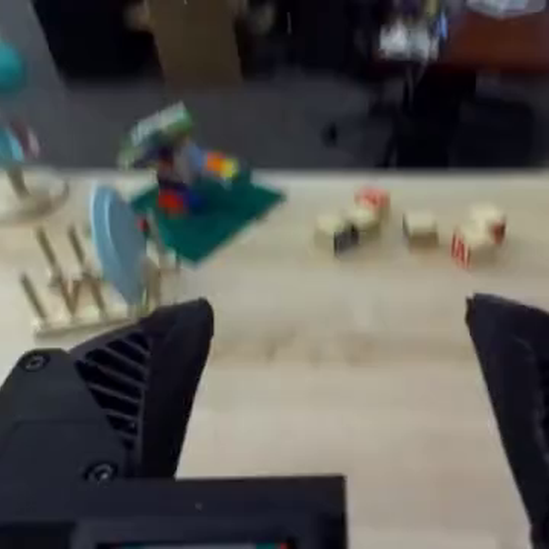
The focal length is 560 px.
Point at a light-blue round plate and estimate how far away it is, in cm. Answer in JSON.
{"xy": [118, 237], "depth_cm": 46.1}
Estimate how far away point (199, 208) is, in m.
0.637
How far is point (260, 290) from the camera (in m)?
0.544
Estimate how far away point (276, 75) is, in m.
3.242
